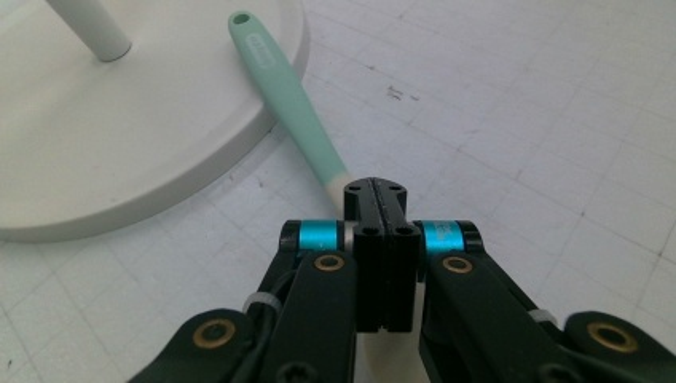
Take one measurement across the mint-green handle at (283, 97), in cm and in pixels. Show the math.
Actual span ≈ 1.6 cm
Edges: (269, 107), (302, 86)
Span in the image = √((302 - 269)² + (107 - 86)²) = 39 px
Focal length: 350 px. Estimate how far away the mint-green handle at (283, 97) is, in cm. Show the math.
Distance from the camera = focal length · actual span / span in the image = 350 · 1.6 / 39 = 14.4 cm
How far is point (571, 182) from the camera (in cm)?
12.9
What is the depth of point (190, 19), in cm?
18.8
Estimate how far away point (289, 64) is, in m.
0.154
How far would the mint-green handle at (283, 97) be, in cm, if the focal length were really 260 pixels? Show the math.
Distance from the camera = focal length · actual span / span in the image = 260 · 1.6 / 39 = 10.7 cm
